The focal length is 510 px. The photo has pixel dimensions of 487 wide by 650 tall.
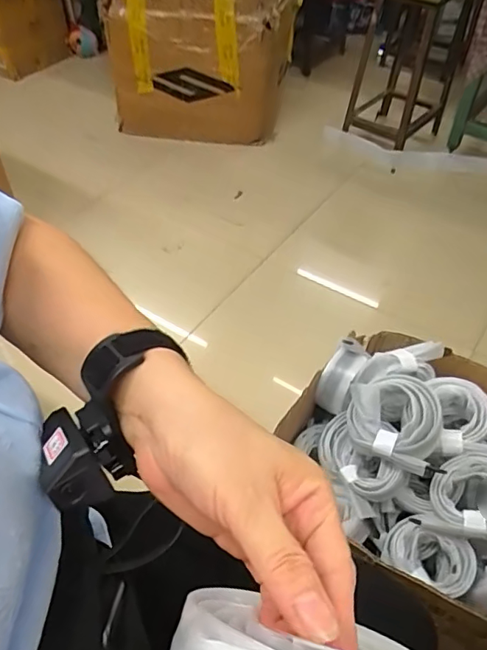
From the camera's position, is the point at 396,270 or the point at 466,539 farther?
the point at 396,270

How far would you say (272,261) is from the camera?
1641mm

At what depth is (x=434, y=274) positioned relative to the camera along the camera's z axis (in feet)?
5.150

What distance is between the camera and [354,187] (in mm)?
1661

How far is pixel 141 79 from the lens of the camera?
1650mm

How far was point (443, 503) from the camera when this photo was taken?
66.2 cm

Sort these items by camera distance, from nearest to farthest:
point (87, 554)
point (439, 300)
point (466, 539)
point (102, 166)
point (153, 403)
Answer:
1. point (153, 403)
2. point (87, 554)
3. point (466, 539)
4. point (439, 300)
5. point (102, 166)

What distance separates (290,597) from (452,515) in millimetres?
553

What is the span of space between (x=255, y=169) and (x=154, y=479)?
1558 mm

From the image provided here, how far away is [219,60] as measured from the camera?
1573 millimetres

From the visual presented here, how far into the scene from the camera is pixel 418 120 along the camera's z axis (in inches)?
75.01

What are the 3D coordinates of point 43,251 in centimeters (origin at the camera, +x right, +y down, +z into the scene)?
(-12.7, -4.4, 32.8)

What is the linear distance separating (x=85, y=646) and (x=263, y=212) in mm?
1494

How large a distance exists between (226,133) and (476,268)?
0.853m

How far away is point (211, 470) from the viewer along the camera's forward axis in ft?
0.682

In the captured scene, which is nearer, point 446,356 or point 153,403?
point 153,403

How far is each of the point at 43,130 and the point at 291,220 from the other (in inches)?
39.24

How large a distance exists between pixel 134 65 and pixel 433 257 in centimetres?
104.0

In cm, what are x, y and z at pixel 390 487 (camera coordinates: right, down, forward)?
(20.0, 22.4, 68.5)

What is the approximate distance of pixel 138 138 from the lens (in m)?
1.770

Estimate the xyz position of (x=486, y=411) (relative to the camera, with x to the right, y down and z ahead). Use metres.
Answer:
(0.334, 0.124, 0.719)

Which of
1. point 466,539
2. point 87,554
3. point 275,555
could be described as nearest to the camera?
point 275,555

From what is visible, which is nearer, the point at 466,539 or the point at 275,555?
the point at 275,555
